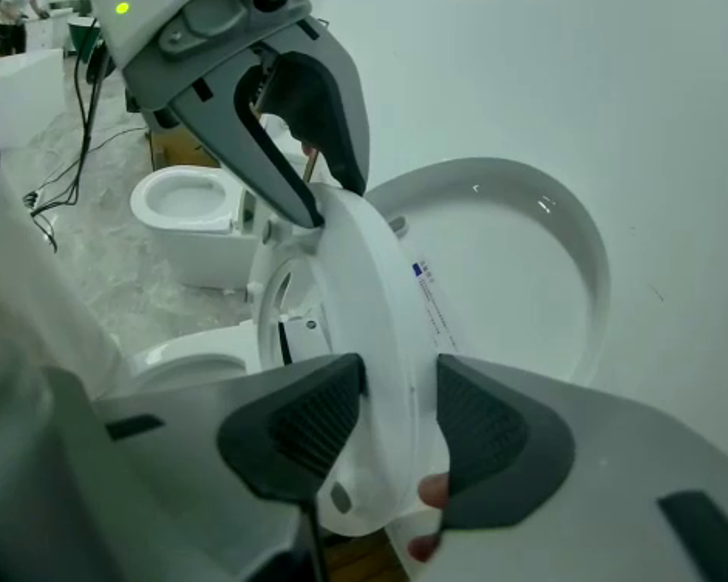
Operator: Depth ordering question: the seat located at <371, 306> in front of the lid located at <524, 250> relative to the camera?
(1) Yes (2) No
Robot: 1
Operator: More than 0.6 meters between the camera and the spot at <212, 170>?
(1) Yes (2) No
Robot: 1
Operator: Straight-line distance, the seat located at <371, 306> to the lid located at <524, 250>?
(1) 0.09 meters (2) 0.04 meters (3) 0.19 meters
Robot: 3
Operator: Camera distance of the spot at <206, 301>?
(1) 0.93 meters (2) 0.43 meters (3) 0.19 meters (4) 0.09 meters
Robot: 1
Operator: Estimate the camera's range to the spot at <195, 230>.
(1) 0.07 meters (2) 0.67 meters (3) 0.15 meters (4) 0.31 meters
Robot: 2
